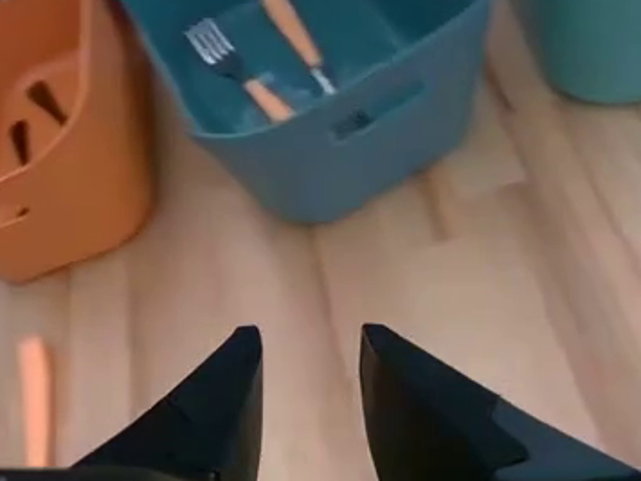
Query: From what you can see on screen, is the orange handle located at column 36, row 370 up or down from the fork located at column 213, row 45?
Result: down
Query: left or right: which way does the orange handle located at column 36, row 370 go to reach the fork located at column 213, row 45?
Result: right
